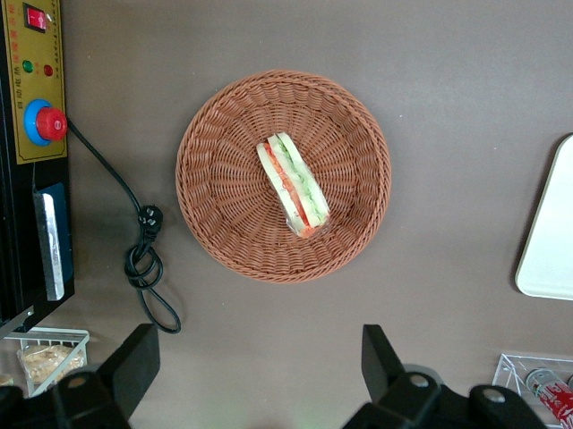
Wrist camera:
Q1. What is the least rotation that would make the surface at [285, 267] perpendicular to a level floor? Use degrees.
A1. about 31°

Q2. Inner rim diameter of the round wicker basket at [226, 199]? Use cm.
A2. about 27.4 cm

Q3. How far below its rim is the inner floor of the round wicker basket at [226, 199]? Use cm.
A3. about 4.4 cm

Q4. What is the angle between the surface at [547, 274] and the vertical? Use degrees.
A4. about 89°

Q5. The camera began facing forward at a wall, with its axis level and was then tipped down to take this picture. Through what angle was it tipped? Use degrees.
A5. about 74°

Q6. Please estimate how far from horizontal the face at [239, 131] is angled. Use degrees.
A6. about 8°

